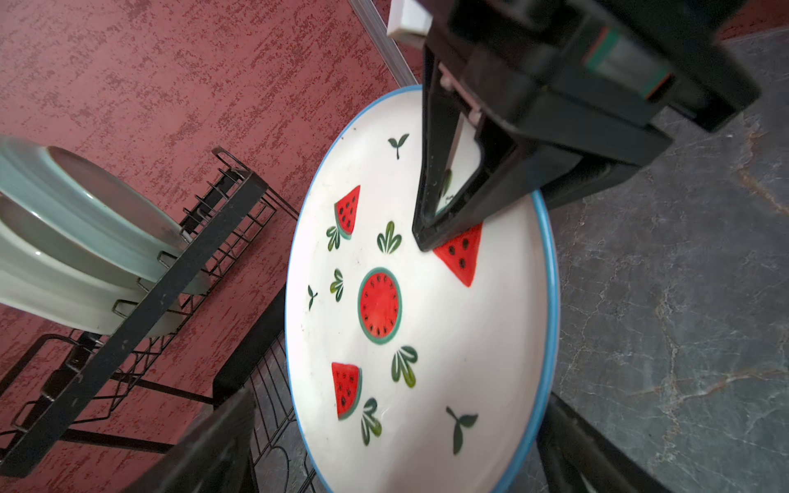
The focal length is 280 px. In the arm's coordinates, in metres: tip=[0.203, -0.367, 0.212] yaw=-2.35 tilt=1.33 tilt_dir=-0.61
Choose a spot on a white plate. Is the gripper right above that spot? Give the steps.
White plate: pixel (64, 286)
Where the gripper would land: (438, 431)
Gap right in the image ≈ -0.228 m
Gap up in the image ≈ 0.095 m
Image right, in the arm's axes = (cos(yaw), sin(yaw)) = (cos(-2.35), sin(-2.35)) = (-0.703, -0.711)
Image up, in the arm's axes = (-sin(yaw), cos(yaw)) = (0.711, -0.703)
Move = gap right * image right + gap up * image up = -0.228 * (-0.703, -0.711) + 0.095 * (0.711, -0.703) = (0.228, 0.095) m
New position = tip + move = (0.203, -0.367) + (0.228, 0.095) = (0.431, -0.272) m
Length of the move = sqrt(0.228^2 + 0.095^2) = 0.247 m
Lined up (within 0.02 m)? 0.247 >= 0.02, so no
